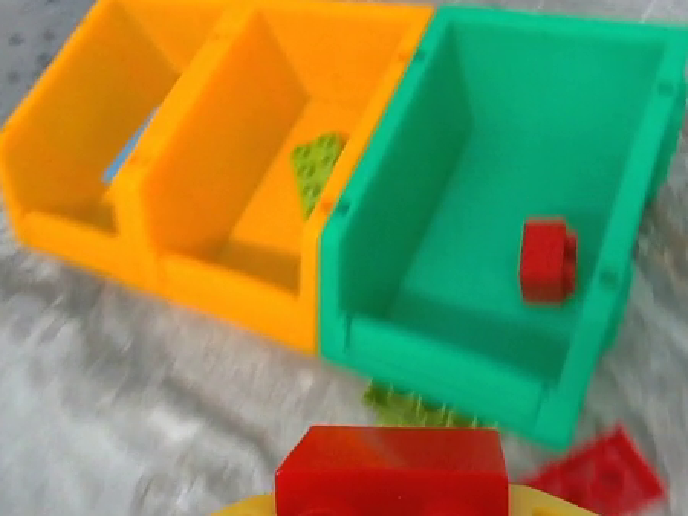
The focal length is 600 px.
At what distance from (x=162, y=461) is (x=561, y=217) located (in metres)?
0.252

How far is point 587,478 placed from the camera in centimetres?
22.8

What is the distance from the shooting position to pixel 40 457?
1.162ft

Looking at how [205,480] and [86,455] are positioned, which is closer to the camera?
[205,480]

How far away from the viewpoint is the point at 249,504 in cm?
8.3

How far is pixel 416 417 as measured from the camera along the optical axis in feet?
0.879

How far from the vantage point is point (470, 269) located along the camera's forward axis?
31.3 centimetres

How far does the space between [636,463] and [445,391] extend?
0.267 ft

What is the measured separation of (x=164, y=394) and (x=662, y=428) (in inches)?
10.30

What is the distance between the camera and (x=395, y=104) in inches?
11.09

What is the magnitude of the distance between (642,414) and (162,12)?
373 mm

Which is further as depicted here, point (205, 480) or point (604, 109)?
point (205, 480)

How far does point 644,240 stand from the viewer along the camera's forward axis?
0.290 m

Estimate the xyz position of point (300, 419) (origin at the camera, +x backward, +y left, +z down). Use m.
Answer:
(-0.309, 0.023, 0.084)

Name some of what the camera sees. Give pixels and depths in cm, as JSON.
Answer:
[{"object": "green bin", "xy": [561, 28], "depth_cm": 27.1}]

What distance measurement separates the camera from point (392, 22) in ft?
1.034

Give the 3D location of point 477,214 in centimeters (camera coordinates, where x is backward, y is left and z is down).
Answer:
(-32.7, -7.4, -2.4)

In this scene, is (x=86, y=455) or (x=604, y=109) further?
(x=86, y=455)
